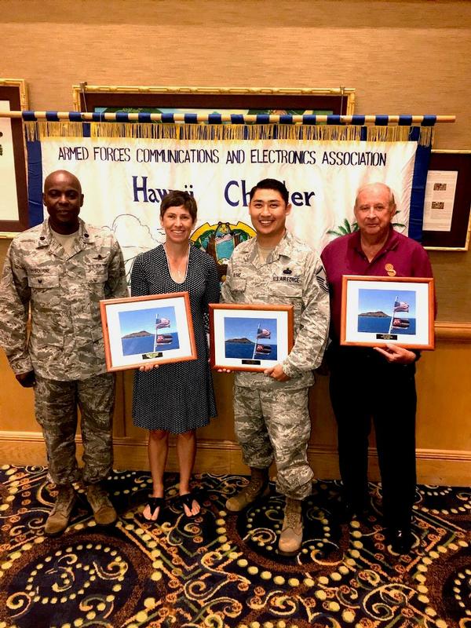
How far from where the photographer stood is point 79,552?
202cm

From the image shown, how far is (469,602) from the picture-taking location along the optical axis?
5.87ft

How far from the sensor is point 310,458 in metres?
2.62

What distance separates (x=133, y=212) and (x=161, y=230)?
0.59ft

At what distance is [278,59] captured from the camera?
221cm

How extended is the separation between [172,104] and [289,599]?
95.4 inches

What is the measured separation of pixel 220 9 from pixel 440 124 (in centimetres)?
129

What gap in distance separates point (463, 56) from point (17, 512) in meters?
3.32

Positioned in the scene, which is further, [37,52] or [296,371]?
[37,52]

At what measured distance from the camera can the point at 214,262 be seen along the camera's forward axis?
226cm

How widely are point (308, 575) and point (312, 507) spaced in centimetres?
48

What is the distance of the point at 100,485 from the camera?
89.2 inches

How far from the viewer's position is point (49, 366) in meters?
1.98

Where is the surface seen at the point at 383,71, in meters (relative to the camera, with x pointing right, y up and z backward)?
(0.76, 1.25, -2.20)

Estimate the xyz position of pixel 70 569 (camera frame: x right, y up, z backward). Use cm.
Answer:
(-74, -115, -192)

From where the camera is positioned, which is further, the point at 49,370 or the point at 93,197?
the point at 93,197

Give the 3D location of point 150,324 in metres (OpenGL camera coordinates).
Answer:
(-0.38, -0.05, -1.92)

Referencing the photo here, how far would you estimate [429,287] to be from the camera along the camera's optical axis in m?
1.81

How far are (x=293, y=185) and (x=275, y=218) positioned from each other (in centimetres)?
53

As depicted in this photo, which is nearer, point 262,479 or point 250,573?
point 250,573

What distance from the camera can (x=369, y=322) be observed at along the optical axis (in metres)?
1.85
